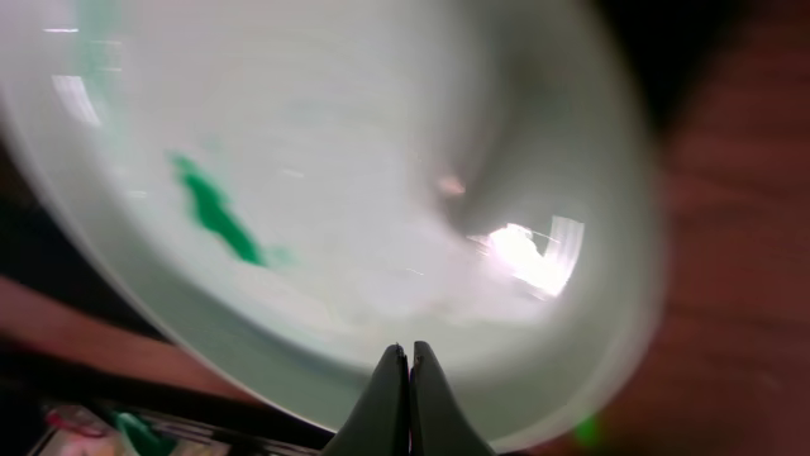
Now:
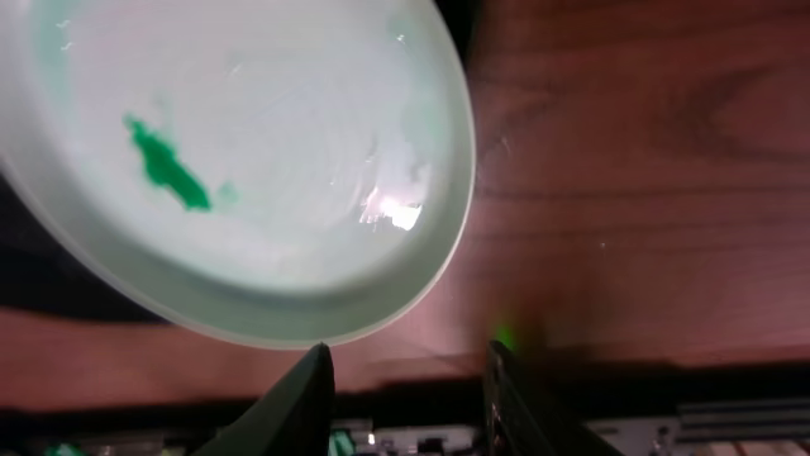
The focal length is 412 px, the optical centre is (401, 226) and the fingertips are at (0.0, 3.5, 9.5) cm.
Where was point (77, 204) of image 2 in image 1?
[120, 225]
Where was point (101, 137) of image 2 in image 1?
[146, 170]
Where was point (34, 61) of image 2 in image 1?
[83, 81]
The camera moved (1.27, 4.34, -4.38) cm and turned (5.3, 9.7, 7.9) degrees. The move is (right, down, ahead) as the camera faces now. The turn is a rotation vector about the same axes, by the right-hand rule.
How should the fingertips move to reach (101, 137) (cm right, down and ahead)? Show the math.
Match in image 1: (146, 170)
Lens distortion: small
Without the rotation = (146, 170) rotated by (-5.3, -9.7, -7.9) degrees = (35, 249)
Shift in y = 249 − 137 = 112 px
Pixels from centre = 249 − 226 = 23 px
Depth = (focal length × move down − pixels from centre × move ahead) ÷ shift = (412 × 4.34 − 23 × (-4.38)) ÷ 112 = (1788.08 − (-100.74)) ÷ 112 = 1888.82 ÷ 112 = 16.9 cm
Right of the camera = (x − centre x) × depth ÷ focal length = (101 − 401) × 16.9 ÷ 412 = -12.3 cm
Down from the camera = (y − centre y) × depth ÷ focal length = (137 − 226) × 16.9 ÷ 412 = -3.7 cm
Offset = (right, down, depth) − fingertips = (-12.3, -3.7, 16.9) − (0.0, 3.5, 9.5) = (-12.3, -7.2, 7.4) cm
Between the fingers? no
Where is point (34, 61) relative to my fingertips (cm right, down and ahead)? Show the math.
Match in image 1: (83, 81)
Lens distortion: small
Without the rotation = (83, 81) rotated by (-5.3, -9.7, -7.9) degrees = (-54, 158)
Shift in y = 158 − 61 = 97 px
Pixels from centre = 158 − 226 = -68 px
Depth = (focal length × move down − pixels from centre × move ahead) ÷ shift = (412 × 4.34 − (-68) × (-4.38)) ÷ 97 = (1788.08 − 297.84) ÷ 97 = 1490.24 ÷ 97 = 15.4 cm
Right of the camera ≈ -13.9 cm
Down from the camera ≈ -6.2 cm
Offset = (right, down, depth) − fingertips = (-13.9, -6.2, 15.4) − (0.0, 3.5, 9.5) = (-13.9, -9.7, 5.9) cm
Between the fingers? no
